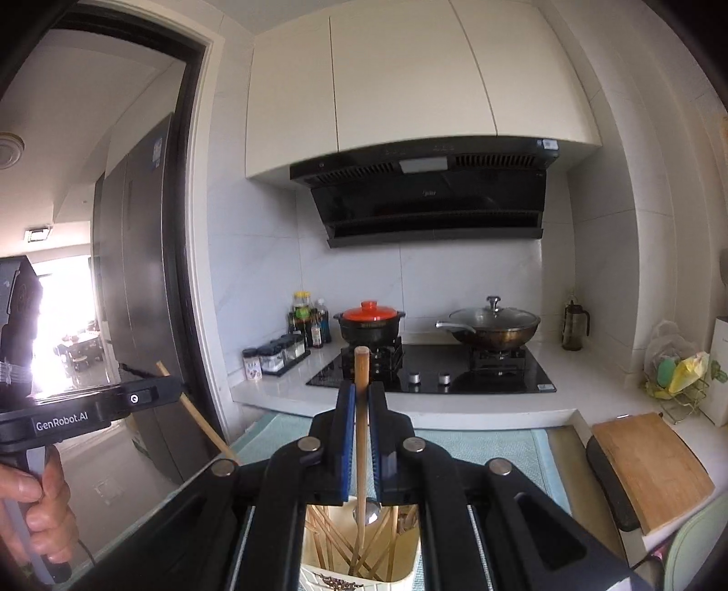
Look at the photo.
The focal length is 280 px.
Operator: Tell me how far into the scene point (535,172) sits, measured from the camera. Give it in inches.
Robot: about 28.9 in
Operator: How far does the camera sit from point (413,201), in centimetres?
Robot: about 94.4 cm
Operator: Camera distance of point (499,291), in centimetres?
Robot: about 105.5 cm
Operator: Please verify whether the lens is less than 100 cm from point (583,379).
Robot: yes
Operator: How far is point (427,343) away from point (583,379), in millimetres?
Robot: about 645 mm
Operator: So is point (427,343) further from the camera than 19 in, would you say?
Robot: yes
